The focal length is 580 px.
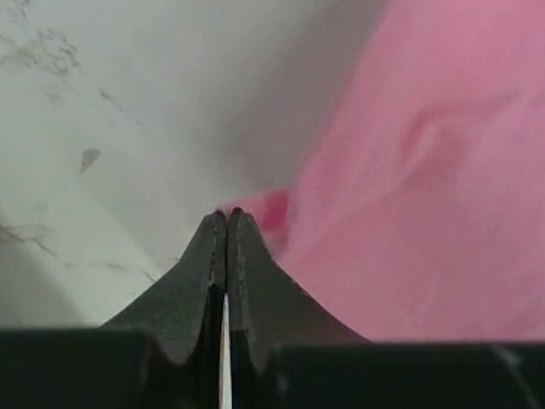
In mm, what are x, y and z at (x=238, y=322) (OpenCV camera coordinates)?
(-5, 16, 83)

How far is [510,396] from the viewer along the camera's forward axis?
34 mm

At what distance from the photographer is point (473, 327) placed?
8.83 inches

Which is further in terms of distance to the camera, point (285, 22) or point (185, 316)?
point (285, 22)

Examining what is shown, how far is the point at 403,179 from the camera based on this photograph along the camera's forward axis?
0.699 feet

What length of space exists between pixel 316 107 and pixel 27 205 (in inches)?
5.00

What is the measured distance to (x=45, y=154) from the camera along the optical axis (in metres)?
0.229

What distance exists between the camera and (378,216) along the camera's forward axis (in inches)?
8.44

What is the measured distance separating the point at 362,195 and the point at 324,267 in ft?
0.097

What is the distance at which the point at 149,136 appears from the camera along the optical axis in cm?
22.2

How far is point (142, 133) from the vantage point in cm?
22.2

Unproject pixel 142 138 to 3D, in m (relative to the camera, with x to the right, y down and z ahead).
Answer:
(-0.051, -0.026, 0.222)

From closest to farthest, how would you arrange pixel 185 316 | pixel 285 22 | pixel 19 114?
pixel 185 316
pixel 285 22
pixel 19 114

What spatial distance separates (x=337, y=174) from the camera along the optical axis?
20.9 cm

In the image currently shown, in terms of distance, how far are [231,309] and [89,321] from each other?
18.2cm

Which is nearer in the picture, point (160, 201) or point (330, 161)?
point (330, 161)

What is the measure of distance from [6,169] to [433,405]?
0.234 meters

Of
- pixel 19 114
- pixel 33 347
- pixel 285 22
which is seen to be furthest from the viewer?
pixel 19 114

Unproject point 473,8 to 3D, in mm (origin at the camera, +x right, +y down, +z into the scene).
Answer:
(70, -69, 201)

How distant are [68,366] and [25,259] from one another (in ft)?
0.766

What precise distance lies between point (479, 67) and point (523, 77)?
0.051 feet

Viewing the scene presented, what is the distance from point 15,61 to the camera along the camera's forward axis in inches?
8.55

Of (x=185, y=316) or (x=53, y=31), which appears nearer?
(x=185, y=316)
